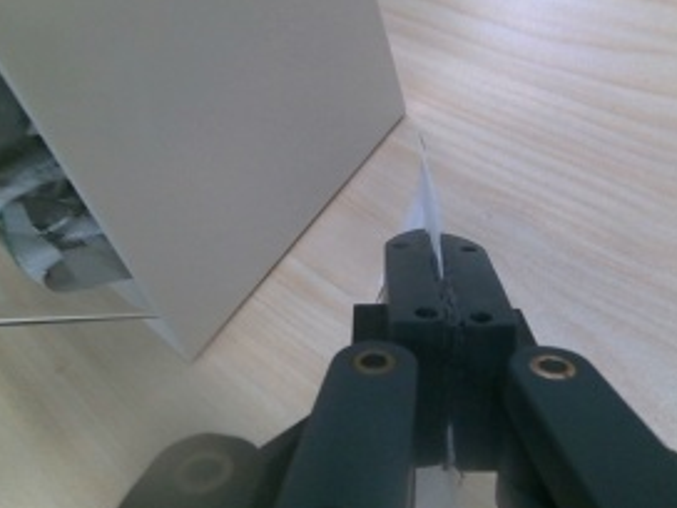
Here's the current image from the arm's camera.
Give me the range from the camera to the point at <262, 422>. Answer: 17.1 centimetres
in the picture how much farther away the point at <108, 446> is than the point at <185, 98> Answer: 4.6 centimetres
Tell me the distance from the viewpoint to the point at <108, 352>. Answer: 20.4 centimetres
